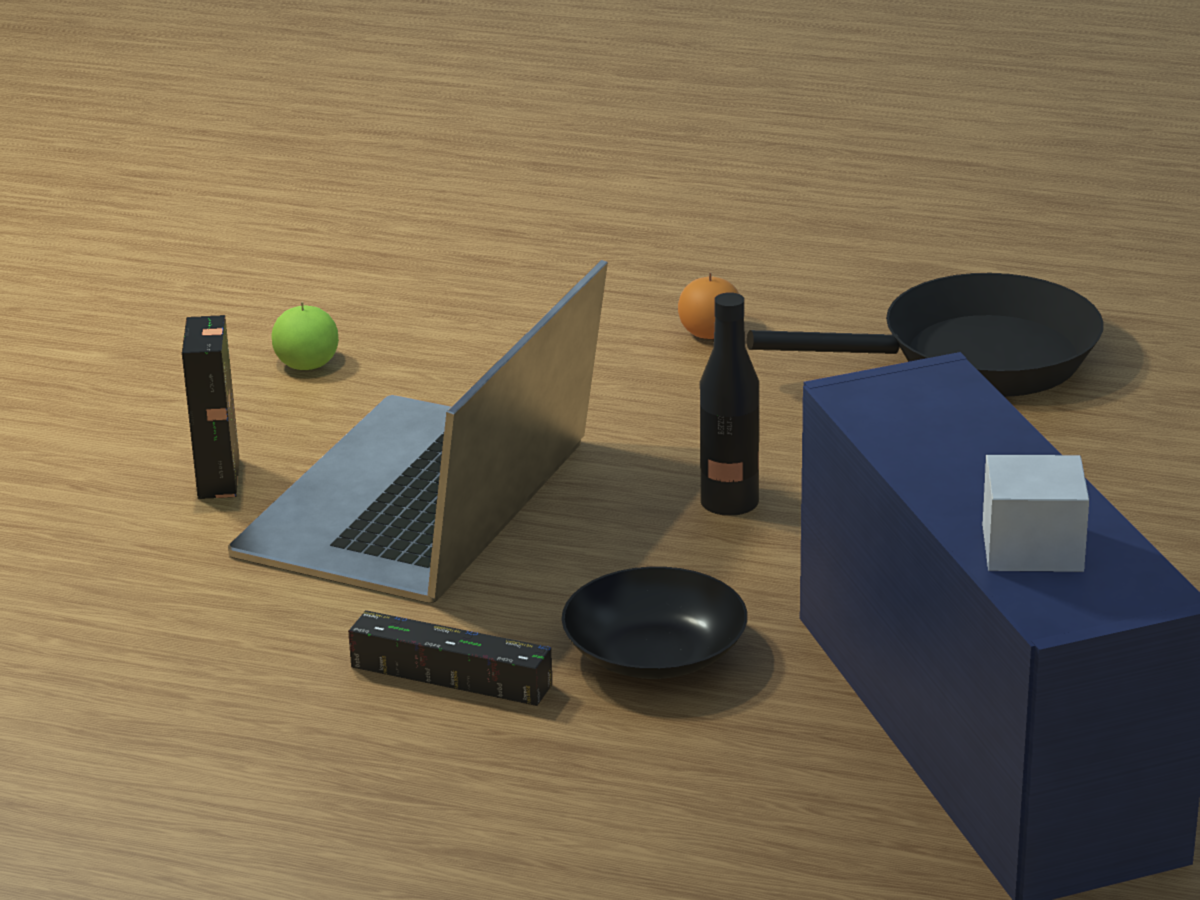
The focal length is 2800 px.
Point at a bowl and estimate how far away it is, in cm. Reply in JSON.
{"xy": [654, 621], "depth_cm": 267.4}
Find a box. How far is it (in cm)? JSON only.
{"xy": [1035, 513], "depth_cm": 224.4}
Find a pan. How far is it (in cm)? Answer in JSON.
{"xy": [977, 322], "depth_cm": 320.0}
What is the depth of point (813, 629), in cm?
264.8
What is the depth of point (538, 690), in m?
2.559
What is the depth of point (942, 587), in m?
2.326
